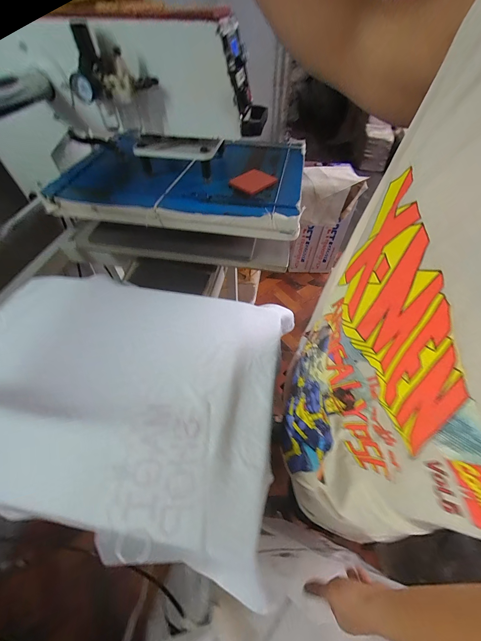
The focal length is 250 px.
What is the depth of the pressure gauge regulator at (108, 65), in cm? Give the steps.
Endpoints: (70, 23), (149, 88)
True span ~ 17.1 cm
Apparent span = sqrt((149 - 70)**2 + (88 - 23)**2) = 102 px
Distance = focal length * true span / apparent span = 250 * 17.1 / 102 = 41.9 cm
